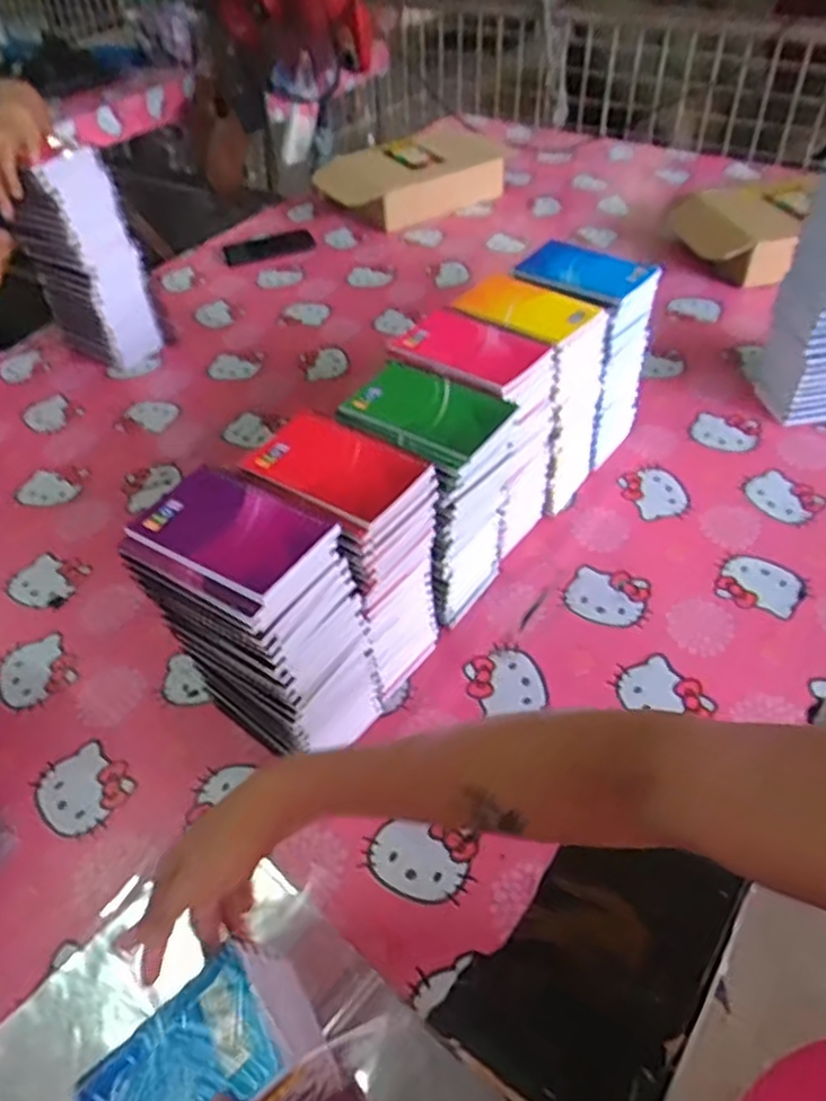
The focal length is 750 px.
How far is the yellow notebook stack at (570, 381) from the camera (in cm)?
82.0
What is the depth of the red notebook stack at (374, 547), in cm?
66.5
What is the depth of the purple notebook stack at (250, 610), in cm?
60.6
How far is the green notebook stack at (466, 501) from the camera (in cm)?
70.3
